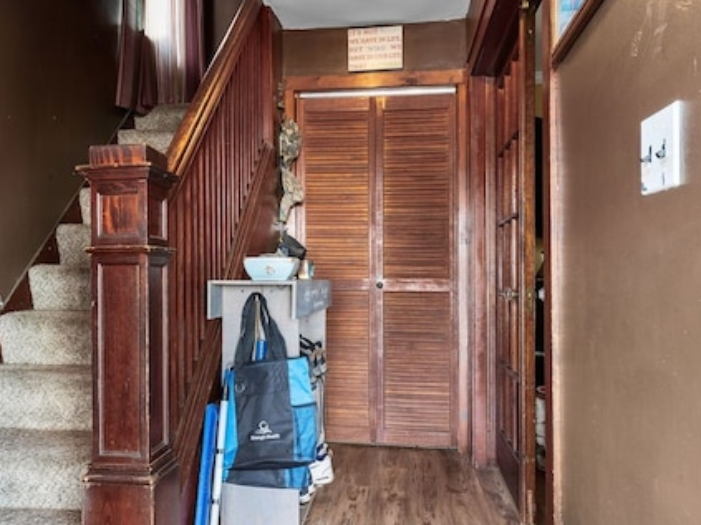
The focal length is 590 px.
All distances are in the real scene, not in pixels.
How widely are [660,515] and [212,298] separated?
5.37 feet

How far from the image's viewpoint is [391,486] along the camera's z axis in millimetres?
2847

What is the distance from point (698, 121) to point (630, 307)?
1.18ft

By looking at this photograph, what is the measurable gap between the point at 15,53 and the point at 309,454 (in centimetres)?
216

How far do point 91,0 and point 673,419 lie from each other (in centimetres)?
346

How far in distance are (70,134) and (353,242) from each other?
168cm

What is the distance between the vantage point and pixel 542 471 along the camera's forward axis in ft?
9.86

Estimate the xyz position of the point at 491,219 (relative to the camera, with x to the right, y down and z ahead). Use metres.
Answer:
(0.75, -0.23, 3.24)

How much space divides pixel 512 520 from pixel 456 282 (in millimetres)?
1356

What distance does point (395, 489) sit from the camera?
2.81m

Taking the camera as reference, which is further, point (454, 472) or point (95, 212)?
point (454, 472)

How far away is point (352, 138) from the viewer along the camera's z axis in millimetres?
3539

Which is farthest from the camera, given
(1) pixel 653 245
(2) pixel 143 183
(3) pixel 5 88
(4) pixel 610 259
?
(3) pixel 5 88

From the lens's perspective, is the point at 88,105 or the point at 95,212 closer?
the point at 95,212

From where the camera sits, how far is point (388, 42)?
3508 mm

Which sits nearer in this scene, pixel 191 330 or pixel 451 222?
pixel 191 330

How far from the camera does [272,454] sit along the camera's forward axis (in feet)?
6.50

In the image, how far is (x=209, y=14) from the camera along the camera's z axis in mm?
3700

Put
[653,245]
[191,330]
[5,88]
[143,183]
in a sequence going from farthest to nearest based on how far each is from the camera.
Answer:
1. [5,88]
2. [191,330]
3. [143,183]
4. [653,245]

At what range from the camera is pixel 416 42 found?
3505 mm

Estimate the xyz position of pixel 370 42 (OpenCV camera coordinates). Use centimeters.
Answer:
(11, -131, 352)

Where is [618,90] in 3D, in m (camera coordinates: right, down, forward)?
(0.48, -0.31, 1.11)

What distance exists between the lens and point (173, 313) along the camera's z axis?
1820mm
